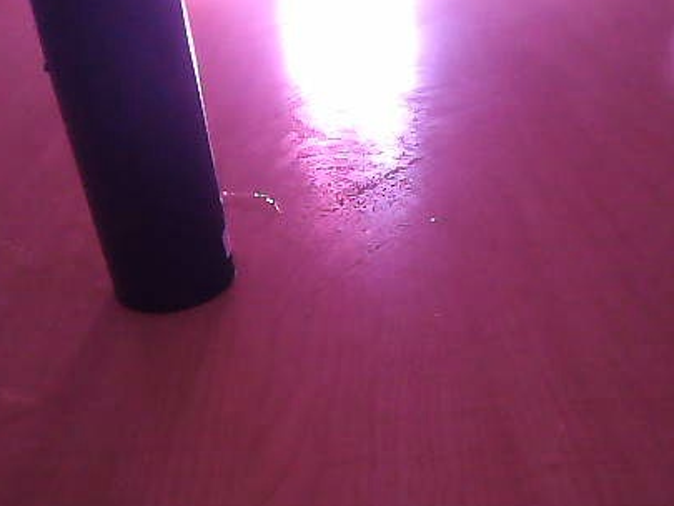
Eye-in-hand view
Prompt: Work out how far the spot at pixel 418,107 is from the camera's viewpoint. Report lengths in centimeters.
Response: The camera is 59.5 centimeters from the spot at pixel 418,107.

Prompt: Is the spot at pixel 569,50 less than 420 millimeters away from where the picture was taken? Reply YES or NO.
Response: NO

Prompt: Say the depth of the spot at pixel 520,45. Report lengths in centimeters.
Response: Roughly 69.4 centimeters.

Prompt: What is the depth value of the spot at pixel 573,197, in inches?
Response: Roughly 17.4 inches.

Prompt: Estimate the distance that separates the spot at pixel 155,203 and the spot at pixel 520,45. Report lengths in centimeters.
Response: Roughly 45.0 centimeters.

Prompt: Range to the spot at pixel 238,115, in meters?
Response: The depth is 0.622 meters.

